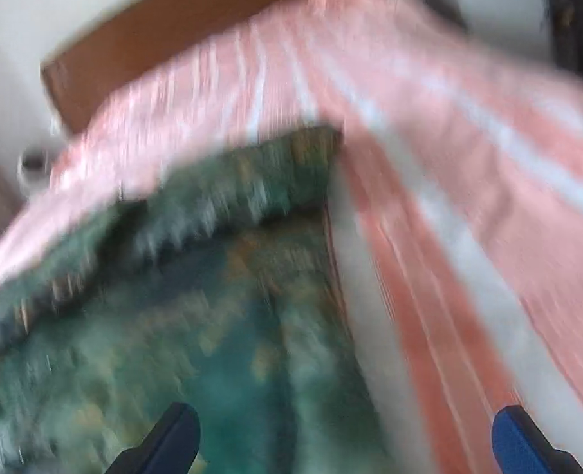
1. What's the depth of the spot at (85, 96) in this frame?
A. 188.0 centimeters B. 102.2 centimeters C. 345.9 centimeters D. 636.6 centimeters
A
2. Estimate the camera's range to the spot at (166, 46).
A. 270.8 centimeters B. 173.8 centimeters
B
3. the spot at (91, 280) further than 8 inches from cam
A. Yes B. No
A
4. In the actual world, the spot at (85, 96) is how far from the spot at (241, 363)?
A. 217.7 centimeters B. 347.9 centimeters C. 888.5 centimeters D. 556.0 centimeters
A
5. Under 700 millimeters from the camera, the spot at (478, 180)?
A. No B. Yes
B
